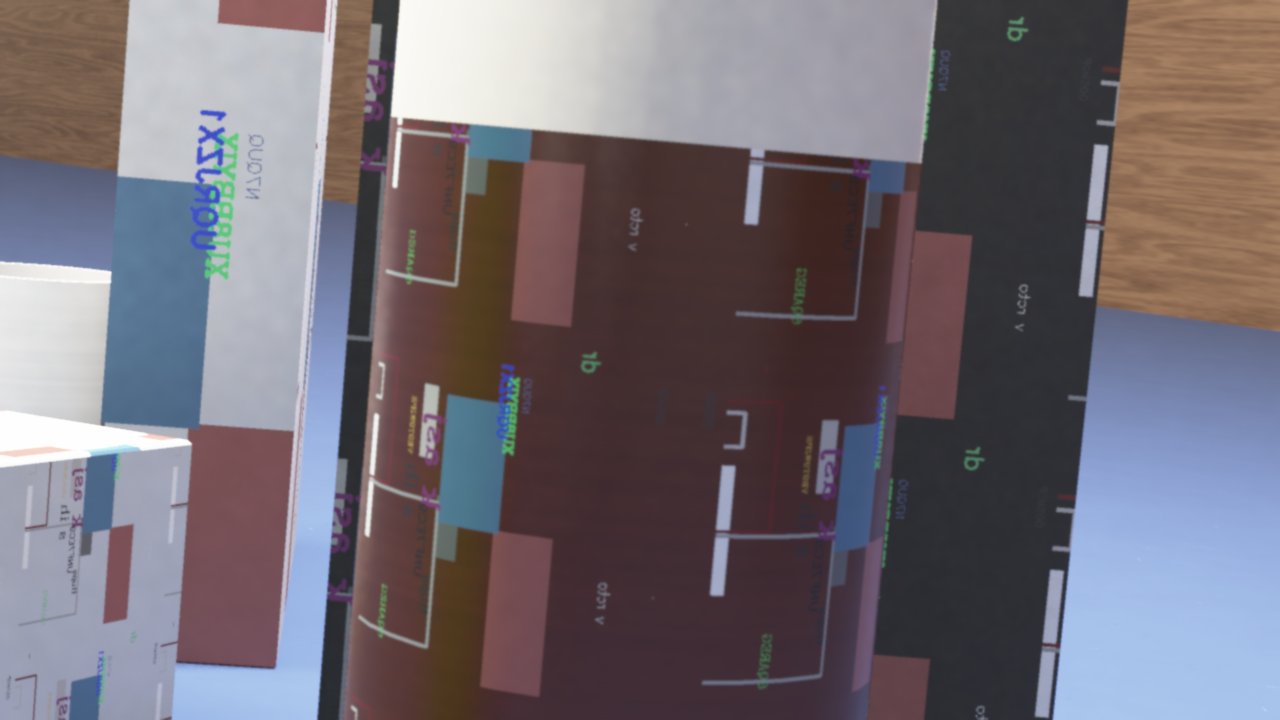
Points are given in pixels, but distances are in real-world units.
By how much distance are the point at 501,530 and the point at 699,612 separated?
0.033 metres

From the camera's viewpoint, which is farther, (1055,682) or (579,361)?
(1055,682)

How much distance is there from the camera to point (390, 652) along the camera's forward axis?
399 mm

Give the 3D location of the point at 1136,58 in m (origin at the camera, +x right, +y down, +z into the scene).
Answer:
(0.582, -0.354, 2.953)

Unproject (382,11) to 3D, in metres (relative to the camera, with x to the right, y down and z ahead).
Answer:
(-0.053, -0.072, 0.519)

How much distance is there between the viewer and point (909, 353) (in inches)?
20.91

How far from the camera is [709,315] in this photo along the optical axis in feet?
1.242

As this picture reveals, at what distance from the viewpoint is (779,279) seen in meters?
0.382

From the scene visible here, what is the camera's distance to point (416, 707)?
394 millimetres

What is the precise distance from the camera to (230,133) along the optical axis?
0.680 metres

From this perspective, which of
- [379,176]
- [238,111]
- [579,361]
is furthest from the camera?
[238,111]

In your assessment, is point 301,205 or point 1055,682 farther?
point 301,205

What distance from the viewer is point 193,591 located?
69.1 cm

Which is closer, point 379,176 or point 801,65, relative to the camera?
point 801,65

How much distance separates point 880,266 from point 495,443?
0.220 ft

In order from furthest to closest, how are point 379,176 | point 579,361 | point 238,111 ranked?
point 238,111 > point 379,176 > point 579,361

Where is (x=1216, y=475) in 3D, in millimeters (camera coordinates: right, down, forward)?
(311, 62, 1360)

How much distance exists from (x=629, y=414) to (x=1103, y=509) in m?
0.834

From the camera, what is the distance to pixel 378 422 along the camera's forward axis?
0.407 meters

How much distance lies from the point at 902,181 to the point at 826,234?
22 mm

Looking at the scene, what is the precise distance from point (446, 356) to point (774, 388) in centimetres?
5.1

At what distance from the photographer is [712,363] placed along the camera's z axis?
0.379 meters

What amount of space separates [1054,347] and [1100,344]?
71.82 inches
